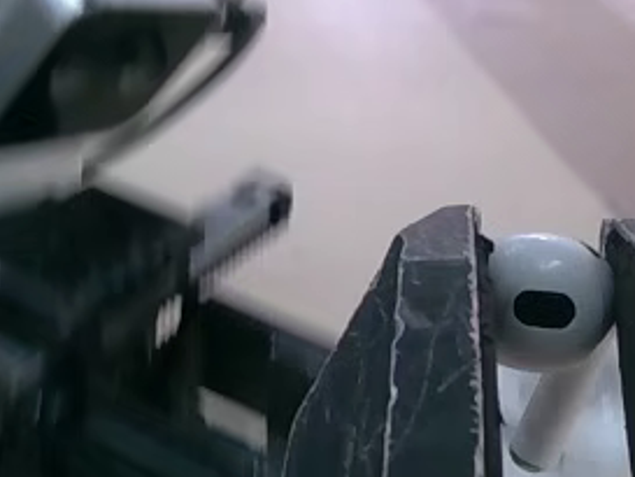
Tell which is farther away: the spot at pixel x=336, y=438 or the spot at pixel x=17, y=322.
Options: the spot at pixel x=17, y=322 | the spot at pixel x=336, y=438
the spot at pixel x=17, y=322
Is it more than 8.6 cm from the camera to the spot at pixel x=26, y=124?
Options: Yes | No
Yes
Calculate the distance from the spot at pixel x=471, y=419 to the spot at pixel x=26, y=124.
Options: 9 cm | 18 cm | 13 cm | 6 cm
13 cm
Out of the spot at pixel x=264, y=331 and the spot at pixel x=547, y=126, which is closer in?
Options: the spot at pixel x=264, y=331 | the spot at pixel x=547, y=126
the spot at pixel x=264, y=331
